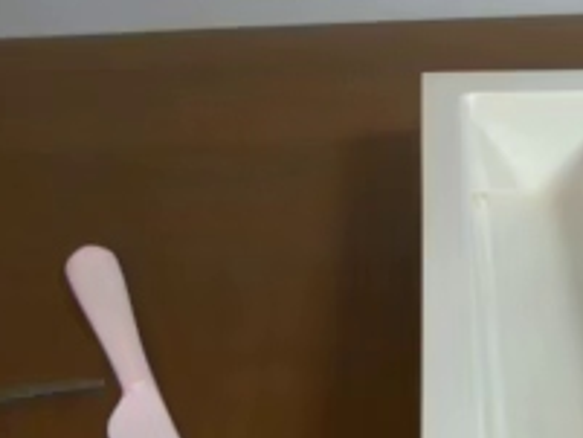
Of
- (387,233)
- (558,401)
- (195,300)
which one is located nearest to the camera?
(558,401)

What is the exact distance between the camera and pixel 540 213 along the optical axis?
1.369ft

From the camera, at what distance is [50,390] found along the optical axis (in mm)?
348

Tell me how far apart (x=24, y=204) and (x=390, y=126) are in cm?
18.7

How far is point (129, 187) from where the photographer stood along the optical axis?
0.466m

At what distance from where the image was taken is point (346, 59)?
567mm

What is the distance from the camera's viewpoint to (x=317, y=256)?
404 mm

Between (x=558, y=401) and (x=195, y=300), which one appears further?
(x=195, y=300)

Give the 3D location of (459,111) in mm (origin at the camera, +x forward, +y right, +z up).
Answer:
(405, 72, 46)

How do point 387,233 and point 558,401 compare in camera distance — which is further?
point 387,233

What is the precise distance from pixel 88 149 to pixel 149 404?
0.658 ft

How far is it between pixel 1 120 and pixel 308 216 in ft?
0.685

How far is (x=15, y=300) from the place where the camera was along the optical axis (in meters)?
0.397

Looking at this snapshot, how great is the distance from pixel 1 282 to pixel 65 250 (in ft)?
0.104

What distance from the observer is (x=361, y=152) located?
1.553 ft

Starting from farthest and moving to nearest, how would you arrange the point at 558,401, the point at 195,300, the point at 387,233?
1. the point at 387,233
2. the point at 195,300
3. the point at 558,401

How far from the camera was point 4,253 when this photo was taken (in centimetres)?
42.6

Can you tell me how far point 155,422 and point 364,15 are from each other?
0.360 metres

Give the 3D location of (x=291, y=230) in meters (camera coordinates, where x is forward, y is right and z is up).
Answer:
(0.422, 0.000, -0.006)

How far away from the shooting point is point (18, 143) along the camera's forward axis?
514 millimetres

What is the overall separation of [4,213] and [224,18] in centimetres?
23.0

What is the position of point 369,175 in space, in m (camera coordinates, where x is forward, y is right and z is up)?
(0.454, 0.038, 0.020)
